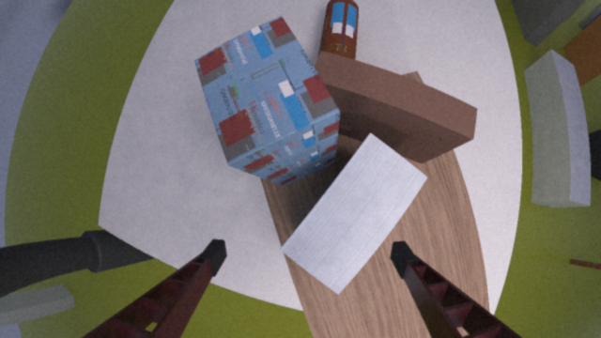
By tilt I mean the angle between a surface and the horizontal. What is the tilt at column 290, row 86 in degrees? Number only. 0
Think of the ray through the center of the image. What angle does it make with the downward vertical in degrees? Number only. 11
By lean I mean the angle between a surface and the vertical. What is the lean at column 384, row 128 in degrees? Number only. 0
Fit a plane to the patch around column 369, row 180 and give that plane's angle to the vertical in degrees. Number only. 90
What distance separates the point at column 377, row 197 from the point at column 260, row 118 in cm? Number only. 12
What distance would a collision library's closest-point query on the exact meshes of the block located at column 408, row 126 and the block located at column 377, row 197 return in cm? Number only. 2
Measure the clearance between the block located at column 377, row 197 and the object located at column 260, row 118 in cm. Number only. 2
